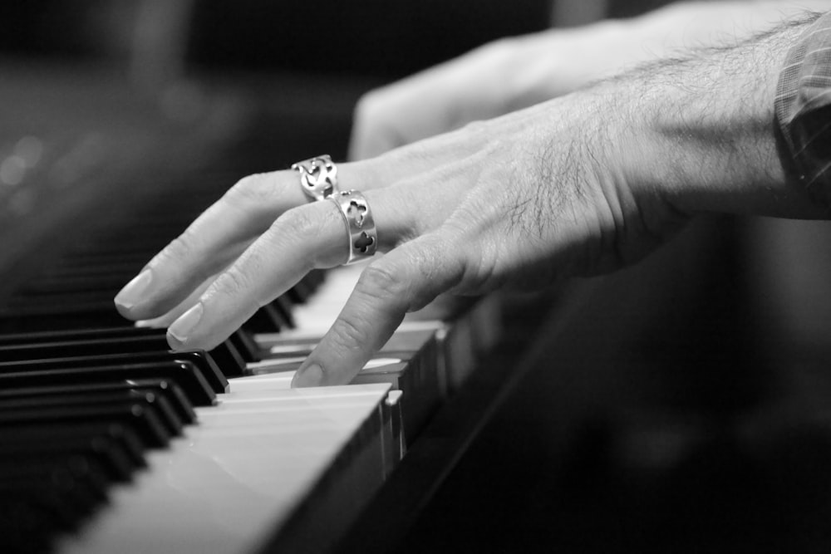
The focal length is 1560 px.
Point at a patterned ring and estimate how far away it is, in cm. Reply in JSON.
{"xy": [357, 224], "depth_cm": 46.7}
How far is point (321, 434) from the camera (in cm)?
40.3
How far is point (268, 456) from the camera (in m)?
0.394
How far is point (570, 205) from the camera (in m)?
0.470
